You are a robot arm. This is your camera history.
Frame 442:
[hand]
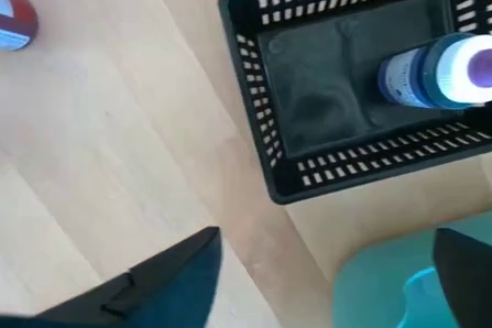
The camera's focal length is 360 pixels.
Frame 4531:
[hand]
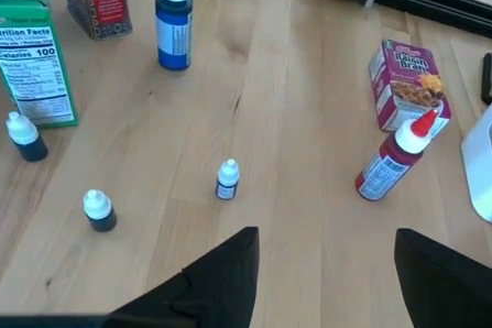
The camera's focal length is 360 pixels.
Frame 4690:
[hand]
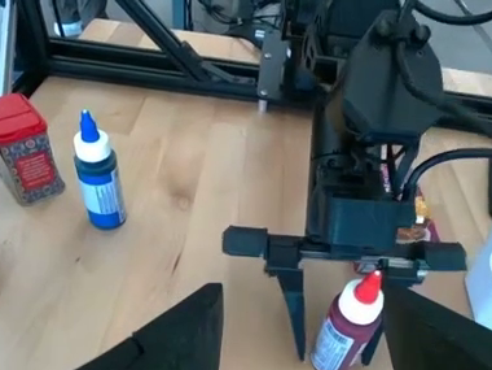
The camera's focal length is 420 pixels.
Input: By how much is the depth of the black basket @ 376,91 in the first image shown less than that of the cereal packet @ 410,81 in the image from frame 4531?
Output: 186 mm
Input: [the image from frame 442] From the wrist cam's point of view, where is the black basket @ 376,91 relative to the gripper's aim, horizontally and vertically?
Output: right: 42 mm, then up: 28 mm
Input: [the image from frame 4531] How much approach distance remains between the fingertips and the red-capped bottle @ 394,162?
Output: 208 mm
